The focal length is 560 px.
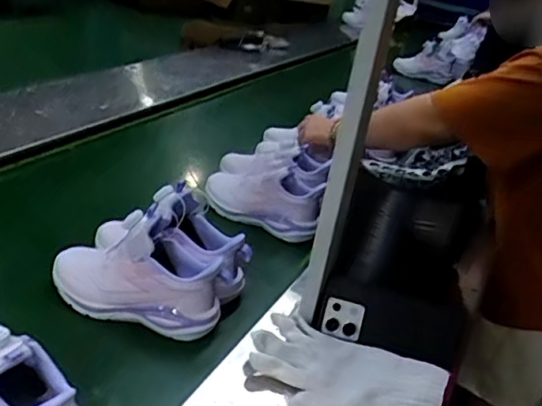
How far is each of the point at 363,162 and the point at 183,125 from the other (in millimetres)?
905

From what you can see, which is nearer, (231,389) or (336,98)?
(231,389)

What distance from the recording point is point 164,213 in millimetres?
705

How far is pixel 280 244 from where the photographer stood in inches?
36.44

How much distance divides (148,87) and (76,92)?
17.23 inches

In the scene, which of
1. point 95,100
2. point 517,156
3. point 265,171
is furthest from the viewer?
point 95,100

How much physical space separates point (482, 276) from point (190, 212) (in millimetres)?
492

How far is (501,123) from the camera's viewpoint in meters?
0.780

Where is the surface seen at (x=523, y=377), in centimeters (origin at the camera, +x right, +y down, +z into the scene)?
(46.0, 31.9, 101.9)

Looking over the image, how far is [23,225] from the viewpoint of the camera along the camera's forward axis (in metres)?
0.915

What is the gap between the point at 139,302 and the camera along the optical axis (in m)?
0.668

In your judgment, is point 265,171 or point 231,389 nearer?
point 231,389

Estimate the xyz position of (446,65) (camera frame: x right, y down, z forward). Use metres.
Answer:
(0.723, -0.564, 2.302)

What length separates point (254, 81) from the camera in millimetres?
1881

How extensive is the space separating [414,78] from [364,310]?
1.875m

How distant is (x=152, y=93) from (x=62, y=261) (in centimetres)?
109.9

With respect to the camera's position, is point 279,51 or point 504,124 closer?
point 504,124

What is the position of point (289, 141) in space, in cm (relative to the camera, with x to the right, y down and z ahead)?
(3.6, -11.8, 107.5)

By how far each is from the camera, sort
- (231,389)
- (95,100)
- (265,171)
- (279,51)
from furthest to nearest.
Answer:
(279,51) → (95,100) → (265,171) → (231,389)

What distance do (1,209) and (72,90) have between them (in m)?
0.453

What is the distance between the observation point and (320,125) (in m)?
1.031

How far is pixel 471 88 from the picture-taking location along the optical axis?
2.656ft

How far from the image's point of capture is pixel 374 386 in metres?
0.592
